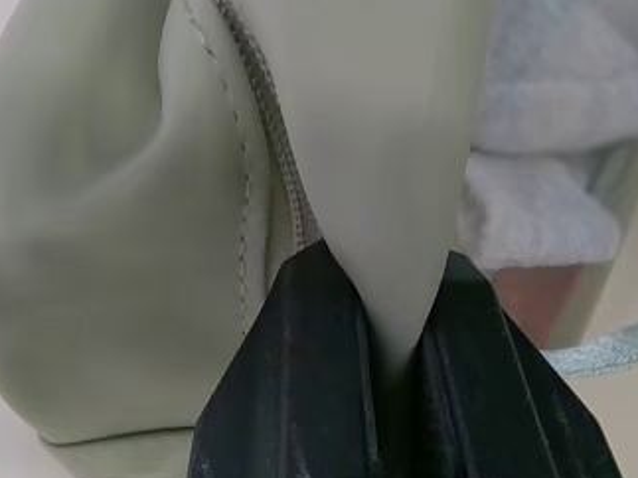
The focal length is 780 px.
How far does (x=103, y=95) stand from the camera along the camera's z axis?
9.9 cm

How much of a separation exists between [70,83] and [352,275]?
48 mm

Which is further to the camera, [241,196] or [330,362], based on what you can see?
[241,196]

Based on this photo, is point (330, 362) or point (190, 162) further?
point (190, 162)

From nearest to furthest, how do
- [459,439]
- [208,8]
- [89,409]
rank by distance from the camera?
[459,439] → [208,8] → [89,409]

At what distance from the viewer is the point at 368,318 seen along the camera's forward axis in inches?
2.84

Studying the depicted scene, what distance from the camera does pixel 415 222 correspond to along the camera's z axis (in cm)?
6.9

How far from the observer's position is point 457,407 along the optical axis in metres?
0.064

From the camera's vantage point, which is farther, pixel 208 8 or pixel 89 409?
pixel 89 409

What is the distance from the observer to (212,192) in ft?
0.322

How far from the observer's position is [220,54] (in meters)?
0.085

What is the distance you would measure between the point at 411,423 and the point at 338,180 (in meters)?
0.023

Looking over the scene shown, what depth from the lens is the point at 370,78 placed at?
7.0 centimetres

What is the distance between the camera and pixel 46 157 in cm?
9.8

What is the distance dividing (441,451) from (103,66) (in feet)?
0.213

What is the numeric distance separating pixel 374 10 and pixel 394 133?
0.014 m

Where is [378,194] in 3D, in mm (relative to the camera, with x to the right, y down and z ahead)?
(5, -4, 68)

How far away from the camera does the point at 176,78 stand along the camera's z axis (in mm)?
92

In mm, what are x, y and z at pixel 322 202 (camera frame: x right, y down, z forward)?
(0, -3, 73)

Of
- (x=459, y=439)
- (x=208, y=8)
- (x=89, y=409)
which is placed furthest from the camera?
(x=89, y=409)

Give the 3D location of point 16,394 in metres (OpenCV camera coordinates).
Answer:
(-0.045, 0.023, 0.115)

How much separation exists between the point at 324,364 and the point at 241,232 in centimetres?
3.6
